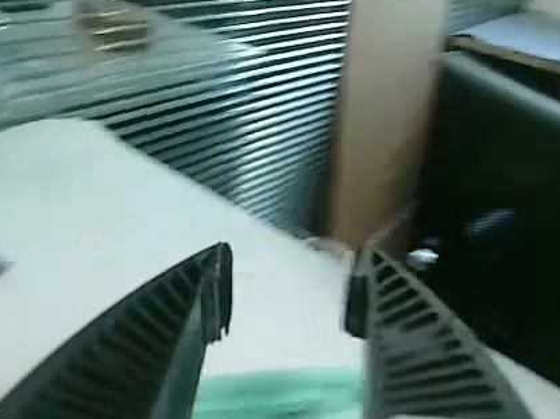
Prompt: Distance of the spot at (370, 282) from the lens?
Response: 121 millimeters

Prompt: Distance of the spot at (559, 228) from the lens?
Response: 515 millimeters

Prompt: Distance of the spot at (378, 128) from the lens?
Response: 1136 millimeters

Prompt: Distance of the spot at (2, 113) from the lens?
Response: 693 millimeters

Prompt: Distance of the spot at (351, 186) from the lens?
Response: 1129 millimeters

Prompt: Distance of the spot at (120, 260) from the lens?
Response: 520 millimeters

